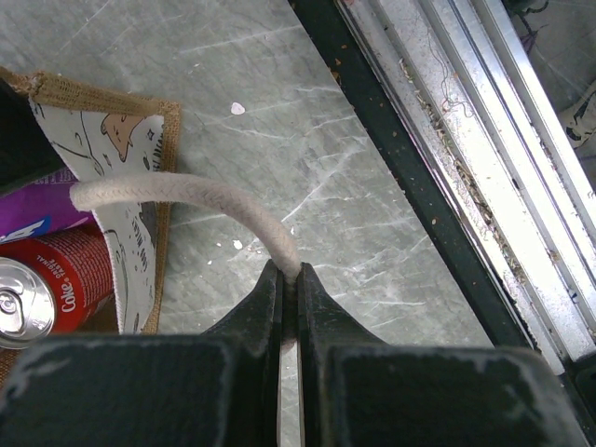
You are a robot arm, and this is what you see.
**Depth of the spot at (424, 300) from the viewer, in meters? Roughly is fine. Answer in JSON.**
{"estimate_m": 0.30}

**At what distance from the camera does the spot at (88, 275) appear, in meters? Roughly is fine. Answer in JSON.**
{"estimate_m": 0.21}

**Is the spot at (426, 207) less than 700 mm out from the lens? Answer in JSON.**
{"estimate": true}

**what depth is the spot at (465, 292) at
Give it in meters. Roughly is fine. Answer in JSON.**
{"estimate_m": 0.31}

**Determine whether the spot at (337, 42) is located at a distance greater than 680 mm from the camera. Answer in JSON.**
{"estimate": false}

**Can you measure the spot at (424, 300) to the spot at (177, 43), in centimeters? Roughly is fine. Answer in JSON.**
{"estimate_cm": 28}

